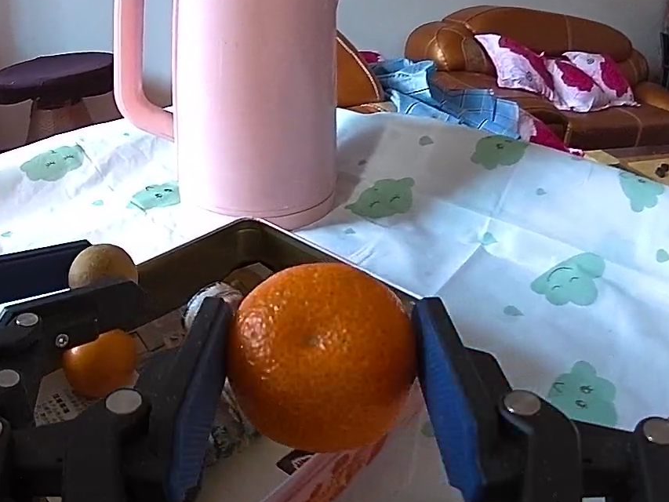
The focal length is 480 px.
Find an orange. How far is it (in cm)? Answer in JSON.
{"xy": [319, 351], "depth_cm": 9.8}
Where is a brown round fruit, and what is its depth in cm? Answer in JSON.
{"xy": [97, 262], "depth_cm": 16.4}
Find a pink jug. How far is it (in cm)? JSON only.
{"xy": [249, 121], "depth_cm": 34.9}
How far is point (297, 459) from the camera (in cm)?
19.3
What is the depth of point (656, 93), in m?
2.761
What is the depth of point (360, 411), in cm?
9.4
